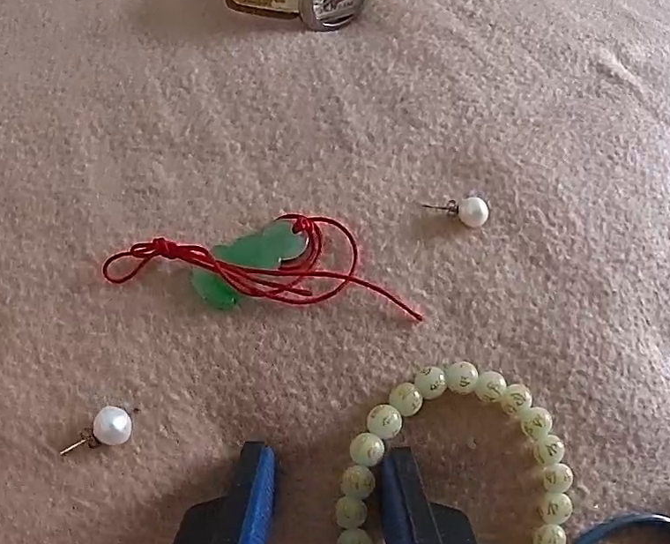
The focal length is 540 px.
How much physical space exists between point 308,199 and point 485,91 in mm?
85

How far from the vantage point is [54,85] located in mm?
168

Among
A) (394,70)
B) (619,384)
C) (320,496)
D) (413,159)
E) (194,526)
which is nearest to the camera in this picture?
(194,526)

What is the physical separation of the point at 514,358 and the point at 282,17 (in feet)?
0.49

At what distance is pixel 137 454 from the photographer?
0.11 m

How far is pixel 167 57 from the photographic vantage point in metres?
0.18

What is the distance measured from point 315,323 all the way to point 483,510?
0.06 metres

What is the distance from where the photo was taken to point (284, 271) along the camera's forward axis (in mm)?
136

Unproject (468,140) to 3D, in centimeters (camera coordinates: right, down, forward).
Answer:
(4.3, -4.3, 17.1)

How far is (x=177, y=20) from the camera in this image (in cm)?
19.1

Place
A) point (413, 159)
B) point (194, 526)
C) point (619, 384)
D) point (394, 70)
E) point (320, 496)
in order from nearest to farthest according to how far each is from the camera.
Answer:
point (194, 526) < point (320, 496) < point (619, 384) < point (413, 159) < point (394, 70)

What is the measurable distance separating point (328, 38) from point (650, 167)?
129mm

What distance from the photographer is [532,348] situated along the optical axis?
136mm

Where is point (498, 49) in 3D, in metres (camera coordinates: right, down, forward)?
(0.066, -0.091, 0.201)

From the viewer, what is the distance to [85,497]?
10.4 cm

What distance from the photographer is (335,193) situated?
153 millimetres

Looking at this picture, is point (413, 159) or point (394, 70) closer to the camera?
point (413, 159)

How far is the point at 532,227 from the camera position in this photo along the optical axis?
155 millimetres

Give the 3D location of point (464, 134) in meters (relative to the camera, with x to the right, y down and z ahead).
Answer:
(0.042, -0.046, 0.172)

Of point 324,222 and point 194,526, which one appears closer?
point 194,526

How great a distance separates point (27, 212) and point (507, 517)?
0.15 m

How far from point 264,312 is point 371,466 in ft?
0.15

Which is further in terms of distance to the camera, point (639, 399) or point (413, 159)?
point (413, 159)
